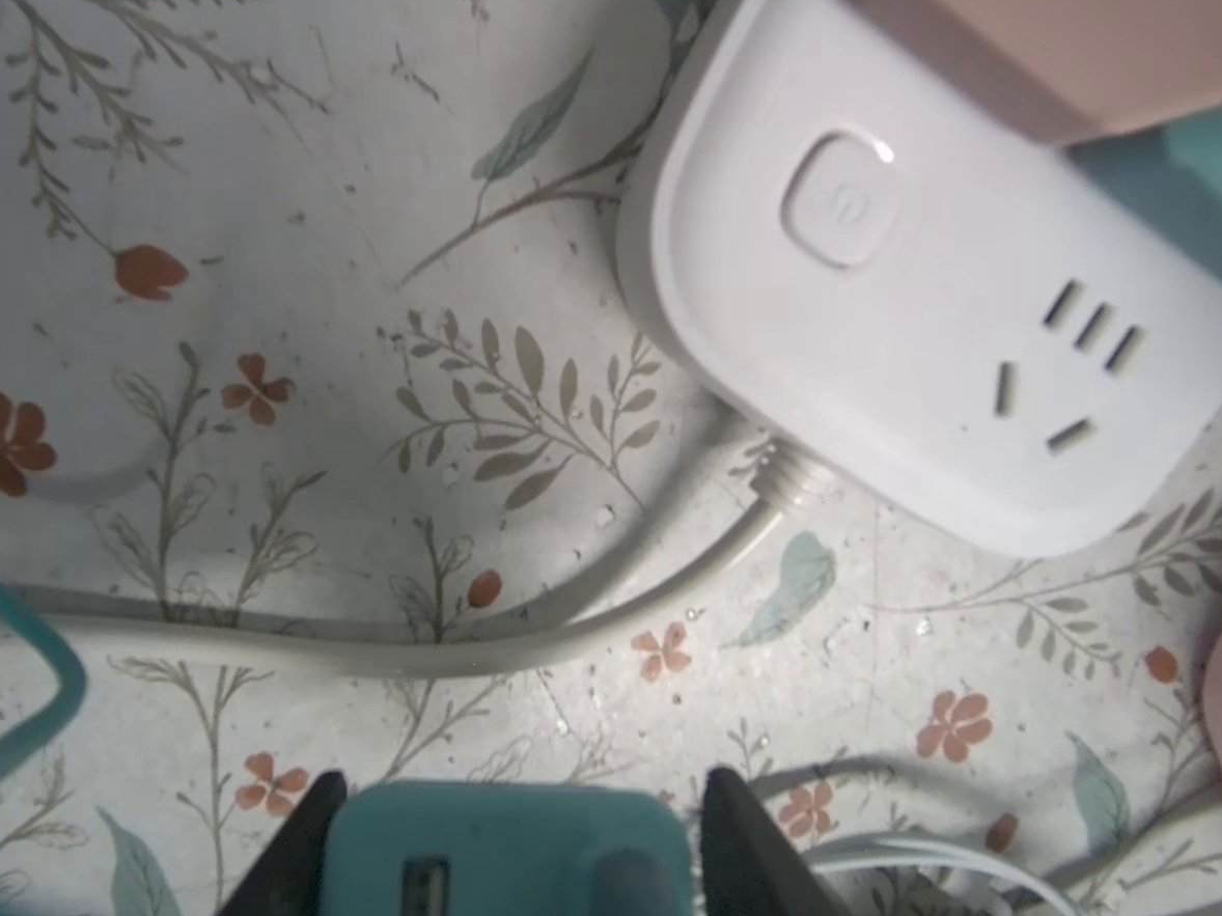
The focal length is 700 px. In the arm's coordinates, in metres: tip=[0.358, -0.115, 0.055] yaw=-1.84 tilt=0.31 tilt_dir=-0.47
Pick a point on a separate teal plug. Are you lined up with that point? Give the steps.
Separate teal plug: pixel (497, 880)
Spot straight below the gripper: (518, 816)
Gap right in the picture ≈ -0.003 m
Gap up in the picture ≈ 0.011 m (as if seen from straight overhead; perspective puts the point's pixel below the landing spot)
Picture right, in the arm's axes = (cos(yaw), sin(yaw)) = (cos(-1.84), sin(-1.84)) = (-0.266, -0.964)
Picture up, in the arm's axes = (-sin(yaw), cos(yaw)) = (0.964, -0.266)
Move = gap right × picture right + gap up × picture up = -0.003 × (-0.266, -0.964) + 0.011 × (0.964, -0.266) = (0.011, 0.000) m
Target = tip + move = (0.358, -0.115) + (0.011, 0.000) = (0.369, -0.115) m
Length of the move = √(0.011² + 0.000²) = 0.011 m
Lined up (within 0.02 m)? 0.011 < 0.02, so yes
